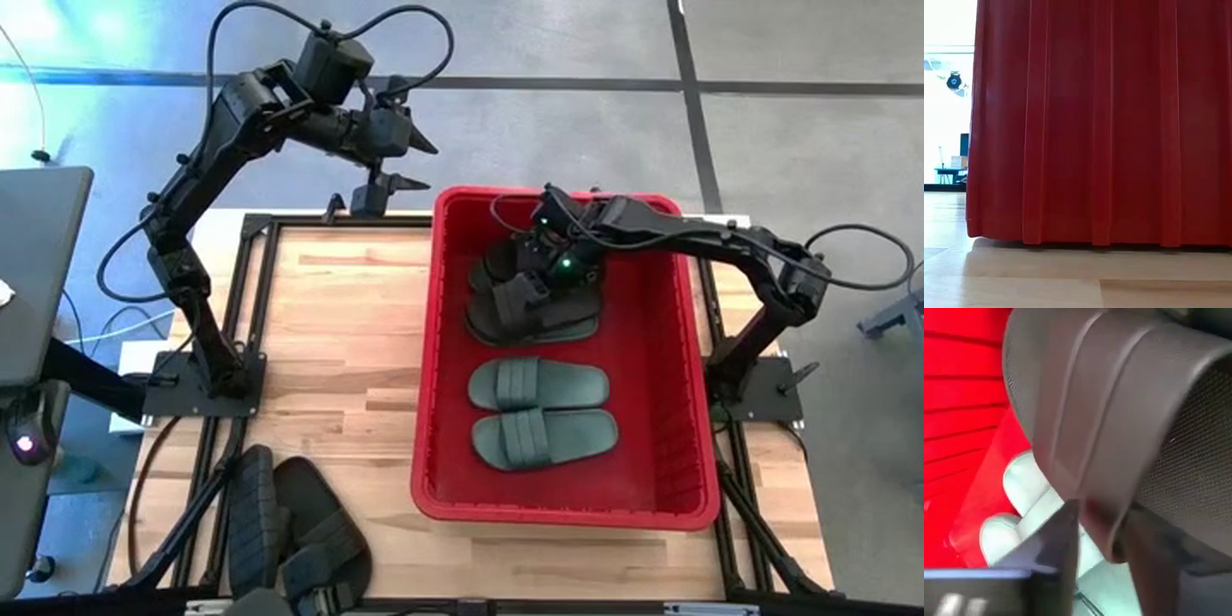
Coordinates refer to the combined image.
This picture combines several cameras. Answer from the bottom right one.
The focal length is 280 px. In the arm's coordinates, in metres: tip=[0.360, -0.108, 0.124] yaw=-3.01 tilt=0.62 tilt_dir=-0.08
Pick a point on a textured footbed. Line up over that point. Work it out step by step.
Textured footbed: at (1226, 436)
Spot straight below the gripper: (1104, 509)
Offset right in the picture ≈ 0.035 m
Offset up in the picture ≈ 0.028 m
Picture right, in the arm's axes = (cos(yaw), sin(yaw)) = (cos(-3.01), sin(-3.01)) = (-0.991, -0.131)
Picture up, in the arm's axes = (-sin(yaw), cos(yaw)) = (0.131, -0.991)
Move = offset right * picture right + offset up * picture up = 0.035 * (-0.991, -0.131) + 0.028 * (0.131, -0.991) = (-0.031, -0.032) m
New position = tip + move = (0.360, -0.108) + (-0.031, -0.032) = (0.329, -0.140) m
Distance to move = sqrt((-0.031)^2 + (-0.032)^2) = 0.045 m
Already lined up (within 0.02 m)? 0.045 >= 0.02, so no
